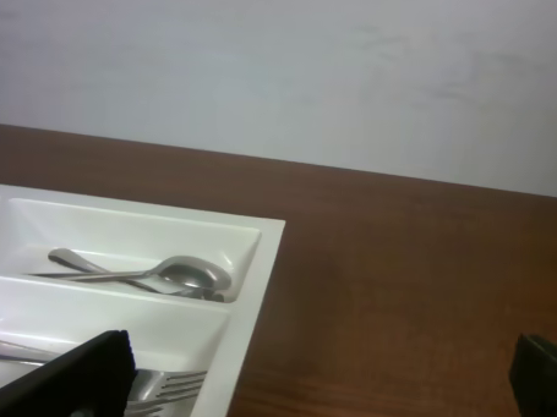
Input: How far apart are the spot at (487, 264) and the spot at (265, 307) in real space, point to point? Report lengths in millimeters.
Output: 248
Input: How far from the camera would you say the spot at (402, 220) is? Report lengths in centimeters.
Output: 48.4
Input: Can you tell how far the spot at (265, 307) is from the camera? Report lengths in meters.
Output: 0.348
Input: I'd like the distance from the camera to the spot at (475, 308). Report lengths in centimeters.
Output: 35.2
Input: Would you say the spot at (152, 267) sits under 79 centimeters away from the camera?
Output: yes
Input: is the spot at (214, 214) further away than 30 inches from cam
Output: no
